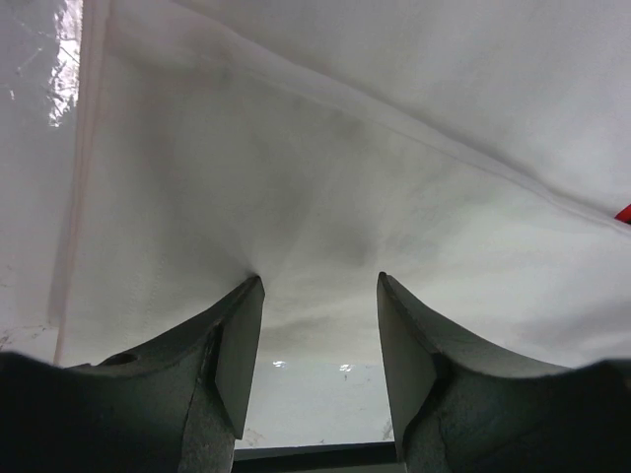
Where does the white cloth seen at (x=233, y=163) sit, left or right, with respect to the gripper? Going by the photo, left.
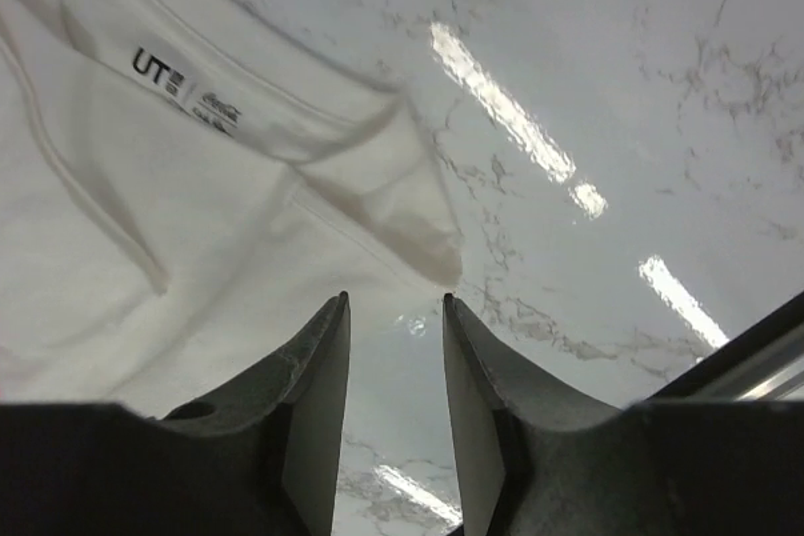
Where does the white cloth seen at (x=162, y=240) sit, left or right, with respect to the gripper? Going by the photo, left.
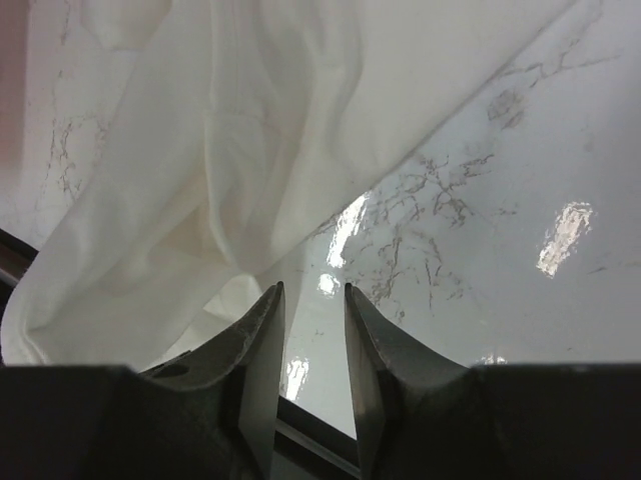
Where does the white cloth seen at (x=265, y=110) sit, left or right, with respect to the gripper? Going by the photo, left.
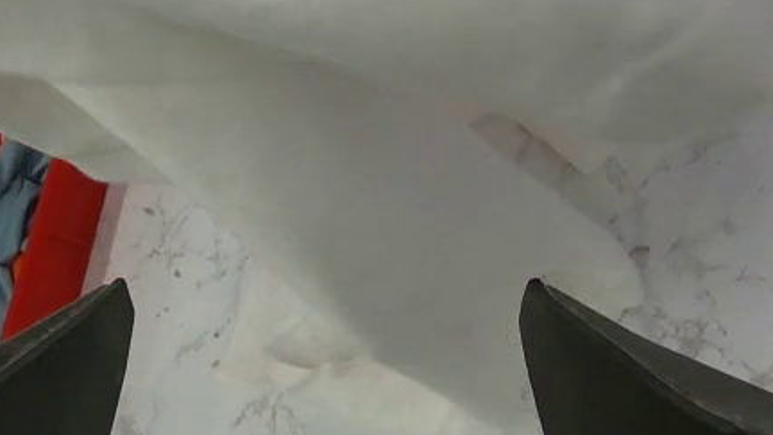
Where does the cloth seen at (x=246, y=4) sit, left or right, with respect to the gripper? Going by the photo, left.
